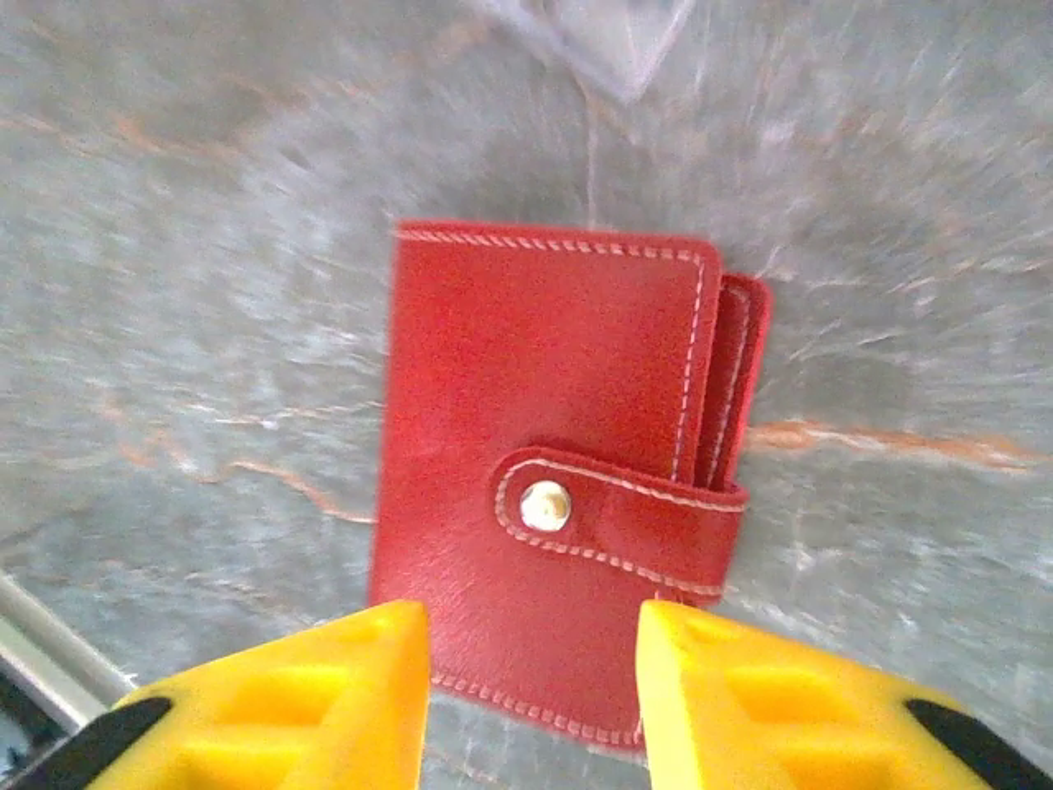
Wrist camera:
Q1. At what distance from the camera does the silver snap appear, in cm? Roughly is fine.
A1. Somewhere near 13 cm.

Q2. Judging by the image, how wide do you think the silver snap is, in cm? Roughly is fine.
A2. roughly 1 cm

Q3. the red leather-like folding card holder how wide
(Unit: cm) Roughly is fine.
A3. About 8 cm, judging by the image.

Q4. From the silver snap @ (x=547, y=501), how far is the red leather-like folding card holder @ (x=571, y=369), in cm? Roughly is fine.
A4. I get 3 cm.

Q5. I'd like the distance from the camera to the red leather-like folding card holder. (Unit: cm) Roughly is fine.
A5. I'd estimate 12 cm.

